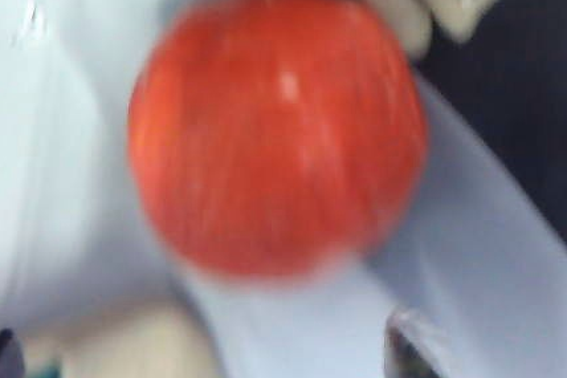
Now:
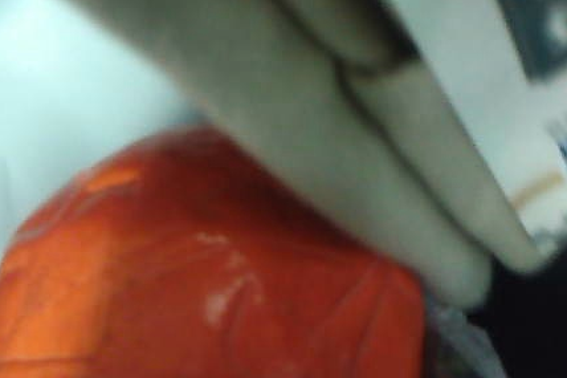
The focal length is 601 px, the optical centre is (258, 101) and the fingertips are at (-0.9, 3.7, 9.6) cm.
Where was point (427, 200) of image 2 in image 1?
out of view
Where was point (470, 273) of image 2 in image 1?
[415, 20]
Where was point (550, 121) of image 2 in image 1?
out of view
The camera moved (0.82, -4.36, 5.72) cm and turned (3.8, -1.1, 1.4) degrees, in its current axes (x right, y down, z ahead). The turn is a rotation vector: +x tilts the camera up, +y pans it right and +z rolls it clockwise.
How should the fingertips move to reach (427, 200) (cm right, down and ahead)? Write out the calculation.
In image 1: out of view, so can't triangulate
Depth ≈ 8.5 cm
Right of the camera = (x - centre x) * depth / focal length = (427 - 258) * 8.5 / 601 = 2.4 cm
Down from the camera = (y - centre y) * depth / focal length = (200 - 101) * 8.5 / 601 = 1.4 cm
Offset = (right, down, depth) - fingertips = (2.4, 1.4, 8.5) - (-0.9, 3.7, 9.6) = (3.3, -2.3, -1.1) cm
Would closing now pinch that exact spot? no
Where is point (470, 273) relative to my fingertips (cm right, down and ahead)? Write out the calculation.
In image 1: (415, 20)
Lens distortion: small
Without the rotation = (415, 20) rotated by (-3.8, 1.1, -1.4) degrees = (425, 56)
Shift in y = 56 - 273 = -217 px
Pixels from centre = 56 - 101 = -45 px
Depth = (focal length * move down - pixels from centre * move ahead) / shift = (601 * (-4.36) - (-45) * 5.72) / (-217) = (-2620.36 - (-257.4)) / (-217) = -2362.96 / (-217) = 10.9 cm
Right of the camera = (x - centre x) * depth / focal length = (470 - 258) * 10.9 / 601 = 3.8 cm
Down from the camera = (y - centre y) * depth / focal length = (273 - 101) * 10.9 / 601 = 3.1 cm
Offset = (right, down, depth) - fingertips = (3.8, 3.1, 10.9) - (-0.9, 3.7, 9.6) = (4.7, -0.6, 1.3) cm
Would closing now pinch that exact spot? no
